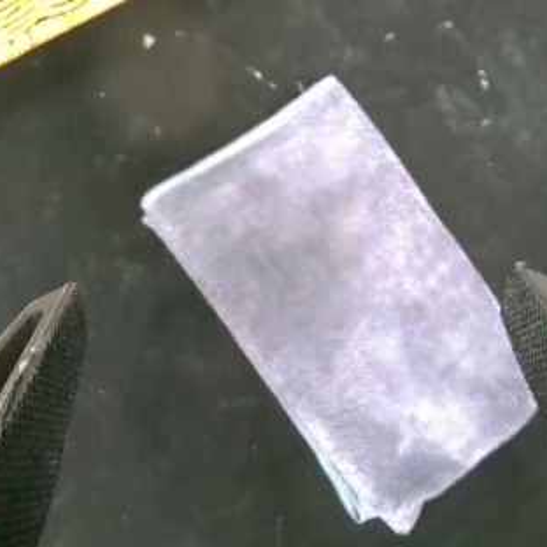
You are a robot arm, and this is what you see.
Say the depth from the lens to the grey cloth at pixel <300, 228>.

Its depth is about 25.7 centimeters.

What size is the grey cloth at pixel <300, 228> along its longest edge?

Approximately 17.9 centimeters.

